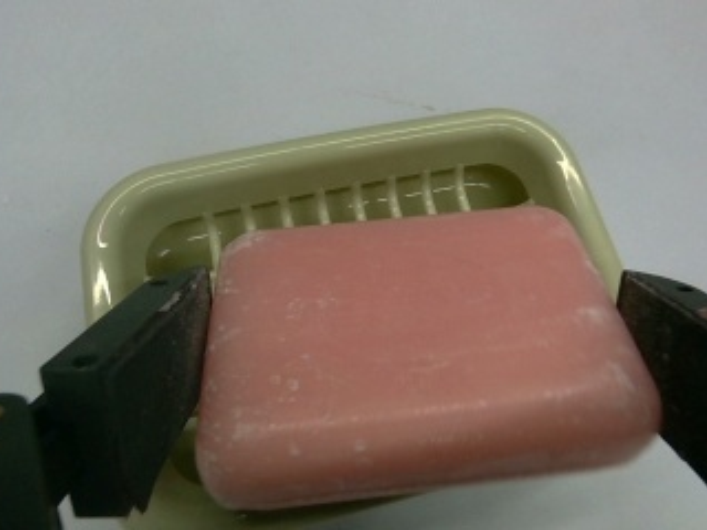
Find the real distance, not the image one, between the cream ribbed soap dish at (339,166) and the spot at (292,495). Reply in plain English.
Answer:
The vector from the cream ribbed soap dish at (339,166) to the spot at (292,495) has a length of 8.0 centimetres.
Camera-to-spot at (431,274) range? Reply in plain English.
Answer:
Looking through the camera, the spot at (431,274) is about 8.0 centimetres away.
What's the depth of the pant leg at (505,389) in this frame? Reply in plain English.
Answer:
I can't answer that: there isn't a pant leg in the photo.
